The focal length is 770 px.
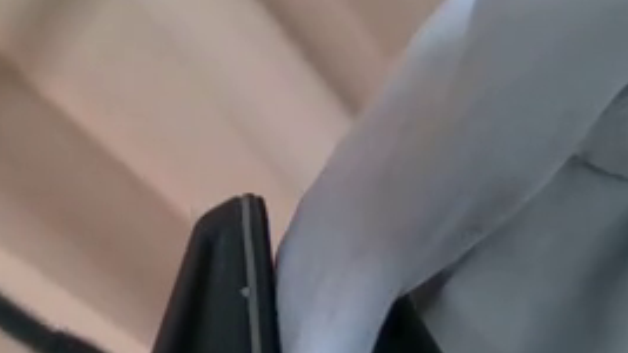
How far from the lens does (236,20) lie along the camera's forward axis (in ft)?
1.73

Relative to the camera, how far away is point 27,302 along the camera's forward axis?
0.60 m

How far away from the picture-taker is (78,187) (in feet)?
2.09

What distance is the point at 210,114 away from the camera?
0.64 m

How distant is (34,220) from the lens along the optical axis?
60.4 centimetres

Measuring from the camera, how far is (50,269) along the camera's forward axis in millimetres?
616

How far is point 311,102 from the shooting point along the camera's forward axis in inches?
22.98

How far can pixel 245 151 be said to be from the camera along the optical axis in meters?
0.67

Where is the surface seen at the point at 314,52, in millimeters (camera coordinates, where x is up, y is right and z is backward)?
(101, -3, -656)

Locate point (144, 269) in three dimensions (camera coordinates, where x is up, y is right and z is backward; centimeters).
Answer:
(-8.5, -15.8, -69.6)

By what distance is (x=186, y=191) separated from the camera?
0.70m

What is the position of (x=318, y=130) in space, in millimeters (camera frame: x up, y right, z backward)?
(35, 1, -602)

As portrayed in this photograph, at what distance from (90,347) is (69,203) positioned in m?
0.18
